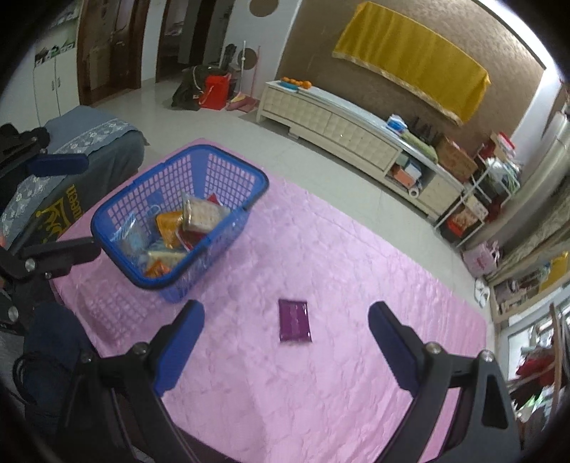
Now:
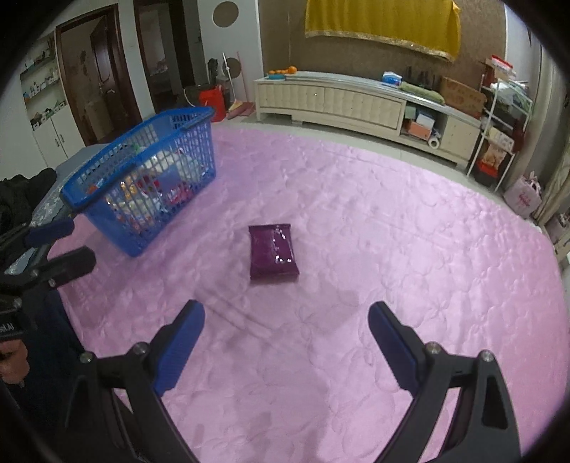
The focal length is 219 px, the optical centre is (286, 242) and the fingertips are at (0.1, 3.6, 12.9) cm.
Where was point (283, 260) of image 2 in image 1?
[302, 330]
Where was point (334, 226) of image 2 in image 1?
[335, 305]
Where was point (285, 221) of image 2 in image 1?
[303, 297]
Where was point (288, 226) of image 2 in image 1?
[306, 303]
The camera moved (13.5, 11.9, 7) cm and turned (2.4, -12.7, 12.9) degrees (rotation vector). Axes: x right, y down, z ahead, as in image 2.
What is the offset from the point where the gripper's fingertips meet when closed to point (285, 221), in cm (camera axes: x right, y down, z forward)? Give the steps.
In image 1: (303, 297)
Lens distortion: small
Corrected for the turn = (303, 297) rotated by (-2.4, 12.7, -12.9) degrees = (368, 299)
Disparity in x = 368 − 285 = 83 px
Pixels from centre = 368 − 286 = 82 px
Depth = (focal length × move right − pixels from centre × move ahead) ÷ disparity = (219 × 13.5 − 82 × 7) ÷ 83 = (2956.5 − 574) ÷ 83 = 2382.5 ÷ 83 = 28.7 cm
Right of the camera = (x − centre x) × depth ÷ focal length = (285 − 286) × 28.7 ÷ 219 = -0.1 cm
Down from the camera = (y − centre y) × depth ÷ focal length = (221 − 242) × 28.7 ÷ 219 = -2.8 cm
Offset = (right, down, depth) − fingertips = (-0.1, -2.8, 28.7) − (0.1, 3.6, 12.9) = (-0.2, -6.4, 15.8) cm
Would closing now pinch that exact spot? no
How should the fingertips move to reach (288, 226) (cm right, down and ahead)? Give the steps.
In image 1: (306, 303)
Lens distortion: small
Corrected for the turn = (306, 303) rotated by (-2.4, 12.7, -12.9) degrees = (372, 304)
Disparity in x = 372 − 288 = 84 px
Pixels from centre = 372 − 286 = 86 px
Depth = (focal length × move right − pixels from centre × move ahead) ÷ disparity = (219 × 13.5 − 86 × 7) ÷ 84 = (2956.5 − 602) ÷ 84 = 2354.5 ÷ 84 = 28.0 cm
Right of the camera = (x − centre x) × depth ÷ focal length = (288 − 286) × 28.0 ÷ 219 = 0.3 cm
Down from the camera = (y − centre y) × depth ÷ focal length = (226 − 242) × 28.0 ÷ 219 = -2.0 cm
Offset = (right, down, depth) − fingertips = (0.3, -2.0, 28.0) − (0.1, 3.6, 12.9) = (0.2, -5.6, 15.1) cm
Would closing now pinch that exact spot? no
